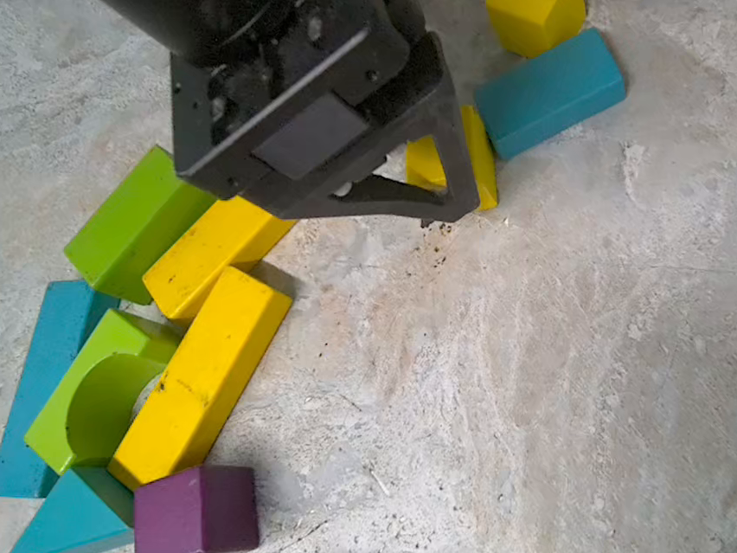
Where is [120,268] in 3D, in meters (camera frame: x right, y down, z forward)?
(-0.103, -0.003, 0.292)

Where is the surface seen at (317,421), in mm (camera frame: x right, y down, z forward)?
(-17, 56, 253)

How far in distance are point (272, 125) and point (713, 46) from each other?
0.19 meters

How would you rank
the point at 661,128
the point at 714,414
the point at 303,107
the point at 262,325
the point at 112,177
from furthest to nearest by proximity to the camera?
1. the point at 112,177
2. the point at 262,325
3. the point at 661,128
4. the point at 714,414
5. the point at 303,107

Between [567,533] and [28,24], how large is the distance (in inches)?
16.84

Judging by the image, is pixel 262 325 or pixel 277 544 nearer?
pixel 277 544

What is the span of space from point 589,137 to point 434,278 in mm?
88

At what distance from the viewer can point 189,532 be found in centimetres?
22.8

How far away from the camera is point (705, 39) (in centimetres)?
22.9

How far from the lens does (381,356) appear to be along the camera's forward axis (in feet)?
0.82

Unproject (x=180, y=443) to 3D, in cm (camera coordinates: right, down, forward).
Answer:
(-7.0, 6.2, 25.8)

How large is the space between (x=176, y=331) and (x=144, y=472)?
62mm

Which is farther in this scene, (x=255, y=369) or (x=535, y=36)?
(x=255, y=369)

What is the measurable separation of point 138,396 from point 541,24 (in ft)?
0.77

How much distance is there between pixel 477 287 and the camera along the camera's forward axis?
0.24 m

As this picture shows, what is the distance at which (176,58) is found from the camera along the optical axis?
0.603ft

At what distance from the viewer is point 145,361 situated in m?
0.27

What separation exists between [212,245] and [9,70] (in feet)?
0.73

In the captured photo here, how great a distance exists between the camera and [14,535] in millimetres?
300

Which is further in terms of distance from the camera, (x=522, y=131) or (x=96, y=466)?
(x=96, y=466)

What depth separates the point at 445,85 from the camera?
0.16 metres

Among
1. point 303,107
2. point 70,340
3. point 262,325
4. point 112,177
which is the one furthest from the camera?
point 112,177

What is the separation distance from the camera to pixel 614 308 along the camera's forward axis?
212 mm
